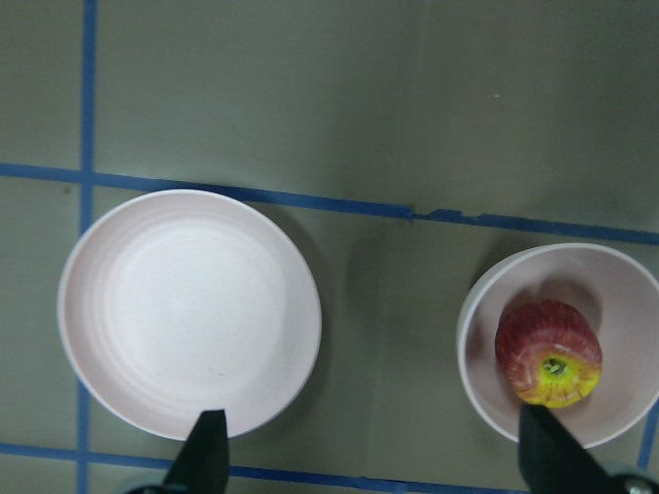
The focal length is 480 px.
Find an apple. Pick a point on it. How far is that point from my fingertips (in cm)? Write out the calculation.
Where the fingertips would meet: pixel (369, 419), depth ≈ 16.0 cm
Apple: pixel (548, 350), depth ≈ 34.4 cm
Forward = object depth - fingertip depth = 34.4 - 16.0 = 18.4 cm
Right of the fingertips ≈ 14.3 cm
Down from the fingertips ≈ 1.7 cm
Total distance = √(forward² + right² + down²) = √(18.4² + 14.3² + 1.7²) = 23.4 cm
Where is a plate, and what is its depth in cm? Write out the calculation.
Position in the image: (188, 304)
Edge pixels: (58, 314), (320, 314)
Size in pixels = 320 - 58 = 262 px
Real size ≈ 20.1 cm
Distance from the camera = focal length · real size / size in pixels = 480 · 20.1 / 262 = 36.8 cm
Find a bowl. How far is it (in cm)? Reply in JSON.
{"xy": [595, 278], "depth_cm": 38.0}
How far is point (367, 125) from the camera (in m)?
0.369
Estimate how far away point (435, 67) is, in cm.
36.2
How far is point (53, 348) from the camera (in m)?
0.398
